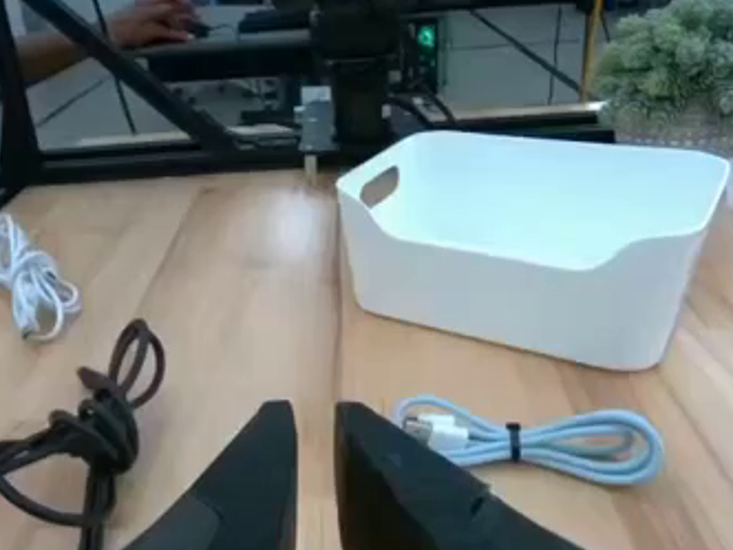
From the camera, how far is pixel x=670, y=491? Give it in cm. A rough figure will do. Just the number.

32

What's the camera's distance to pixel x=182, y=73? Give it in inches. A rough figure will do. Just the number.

45

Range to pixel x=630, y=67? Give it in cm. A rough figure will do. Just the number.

63

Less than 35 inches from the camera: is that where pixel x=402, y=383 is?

yep

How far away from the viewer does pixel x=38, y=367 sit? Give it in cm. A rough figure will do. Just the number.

41

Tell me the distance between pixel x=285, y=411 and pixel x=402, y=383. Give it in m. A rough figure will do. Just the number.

0.30

